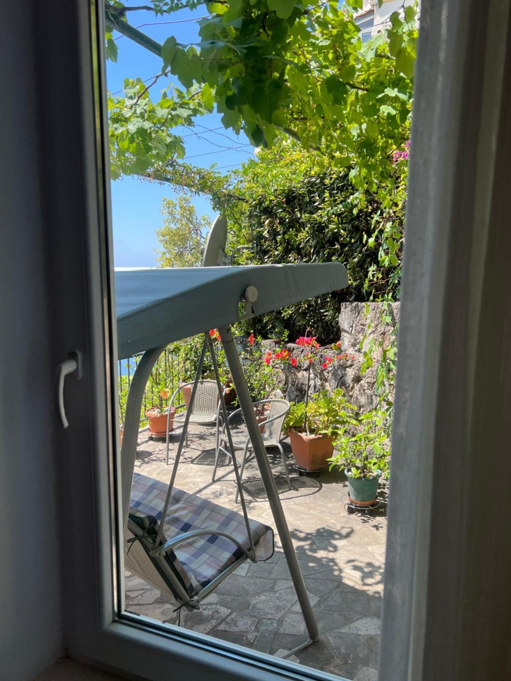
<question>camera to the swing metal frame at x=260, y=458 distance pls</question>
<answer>about 290 cm</answer>
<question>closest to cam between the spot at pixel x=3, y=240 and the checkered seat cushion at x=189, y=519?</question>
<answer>the spot at pixel x=3, y=240</answer>
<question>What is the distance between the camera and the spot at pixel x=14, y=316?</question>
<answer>about 185 cm</answer>
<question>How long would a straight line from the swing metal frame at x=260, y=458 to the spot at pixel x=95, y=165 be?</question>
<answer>about 155 cm</answer>
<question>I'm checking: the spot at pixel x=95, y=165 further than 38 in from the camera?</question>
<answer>yes</answer>
